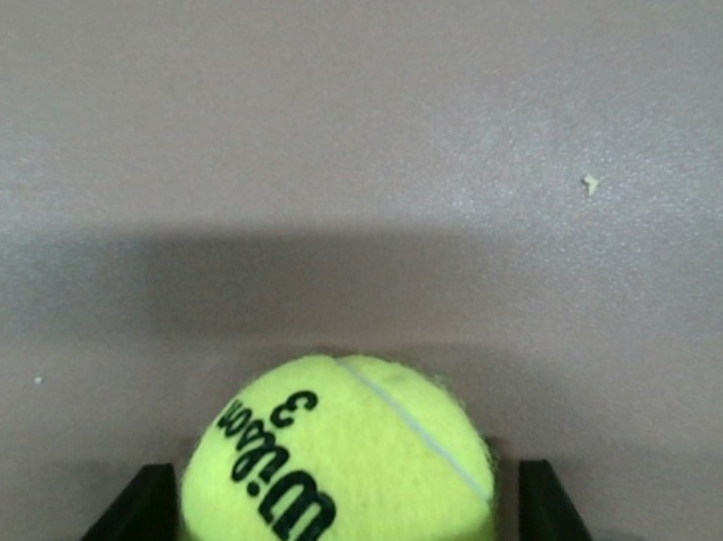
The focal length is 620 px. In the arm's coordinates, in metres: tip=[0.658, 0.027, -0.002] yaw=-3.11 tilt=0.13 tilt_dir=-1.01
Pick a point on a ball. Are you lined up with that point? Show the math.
Ball: at (340, 502)
Going straight down, the gripper lands at: (348, 481)
Gap right in the picture ≈ 0.005 m
Gap up in the picture ≈ 0.015 m (measured parallel to the ground, though from here the point appears below the landing spot)
Picture right, in the arm's axes = (cos(yaw), sin(yaw)) = (cos(-3.11), sin(-3.11)) = (-1.000, -0.032)
Picture up, in the arm's axes = (-sin(yaw), cos(yaw)) = (0.032, -1.000)
Move = gap right * picture right + gap up * picture up = 0.005 * (-1.000, -0.032) + 0.015 * (0.032, -1.000) = (-0.005, -0.015) m
Target = tip + move = (0.658, 0.027) + (-0.005, -0.015) = (0.653, 0.012) m
Length of the move = sqrt((-0.005)^2 + (-0.015)^2) = 0.016 m
Lined up (within 0.02 m)? 0.016 < 0.02, so yes
